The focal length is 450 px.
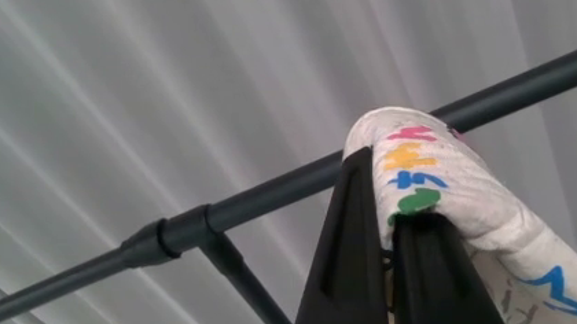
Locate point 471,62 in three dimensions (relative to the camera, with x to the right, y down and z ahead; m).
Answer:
(0.381, -0.206, 0.894)

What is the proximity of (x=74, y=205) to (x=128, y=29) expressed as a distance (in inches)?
18.13

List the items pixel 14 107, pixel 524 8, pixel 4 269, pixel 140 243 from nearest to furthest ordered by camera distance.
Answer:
1. pixel 140 243
2. pixel 524 8
3. pixel 14 107
4. pixel 4 269

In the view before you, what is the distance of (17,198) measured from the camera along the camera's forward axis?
111.7 cm

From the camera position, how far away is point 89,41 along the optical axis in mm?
926

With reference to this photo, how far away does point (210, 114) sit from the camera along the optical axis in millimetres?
996

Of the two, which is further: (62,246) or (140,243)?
(62,246)

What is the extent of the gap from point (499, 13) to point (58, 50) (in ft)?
2.856

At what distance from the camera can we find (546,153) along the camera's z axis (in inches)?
38.35

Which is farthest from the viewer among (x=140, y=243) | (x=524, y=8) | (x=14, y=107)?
(x=14, y=107)

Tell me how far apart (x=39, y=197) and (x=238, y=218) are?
0.947 meters

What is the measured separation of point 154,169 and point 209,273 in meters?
0.343

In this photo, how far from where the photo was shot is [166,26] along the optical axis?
90.2 cm

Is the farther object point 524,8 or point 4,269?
point 4,269

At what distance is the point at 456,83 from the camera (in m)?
0.917

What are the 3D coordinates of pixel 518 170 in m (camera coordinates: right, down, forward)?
(0.549, 0.022, 1.008)

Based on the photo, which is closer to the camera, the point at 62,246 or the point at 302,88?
the point at 302,88

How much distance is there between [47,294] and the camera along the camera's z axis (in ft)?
1.302

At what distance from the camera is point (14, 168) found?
1083mm

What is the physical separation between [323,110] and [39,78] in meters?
0.583

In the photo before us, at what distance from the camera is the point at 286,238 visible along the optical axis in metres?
1.146

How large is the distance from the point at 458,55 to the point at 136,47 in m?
0.645

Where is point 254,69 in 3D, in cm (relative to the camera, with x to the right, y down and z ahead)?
(-6.5, -19.0, 94.3)
